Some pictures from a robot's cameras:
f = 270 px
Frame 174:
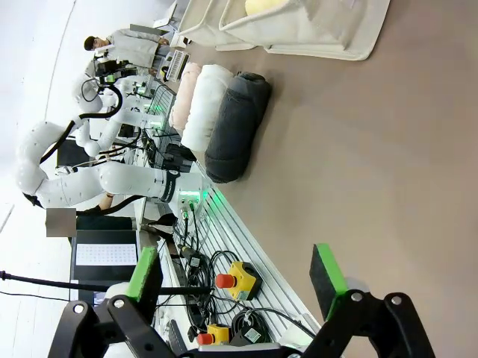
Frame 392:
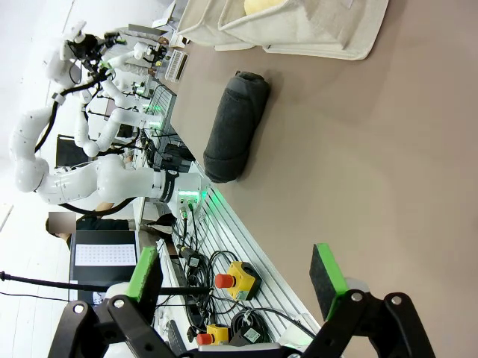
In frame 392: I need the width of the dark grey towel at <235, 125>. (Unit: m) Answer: 0.077 meters
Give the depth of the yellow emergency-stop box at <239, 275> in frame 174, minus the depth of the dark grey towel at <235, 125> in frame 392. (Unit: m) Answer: 0.180 meters
